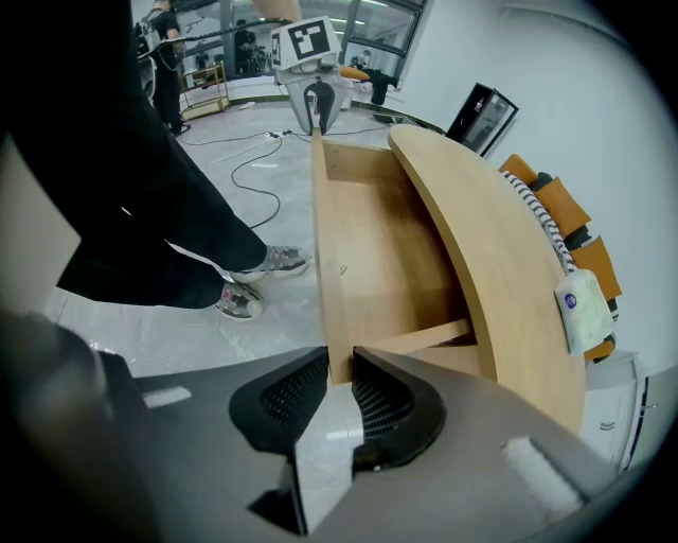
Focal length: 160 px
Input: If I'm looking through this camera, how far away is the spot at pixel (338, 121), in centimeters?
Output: approximately 133.6 centimeters
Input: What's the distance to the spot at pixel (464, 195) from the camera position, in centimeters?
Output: approximately 18.5 centimeters
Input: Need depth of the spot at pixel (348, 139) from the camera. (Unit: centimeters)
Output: approximately 112.7 centimeters
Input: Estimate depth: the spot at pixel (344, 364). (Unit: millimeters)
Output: approximately 103 millimeters
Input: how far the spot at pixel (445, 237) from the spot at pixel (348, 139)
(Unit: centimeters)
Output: approximately 143.1 centimeters
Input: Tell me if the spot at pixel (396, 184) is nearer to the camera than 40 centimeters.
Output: yes
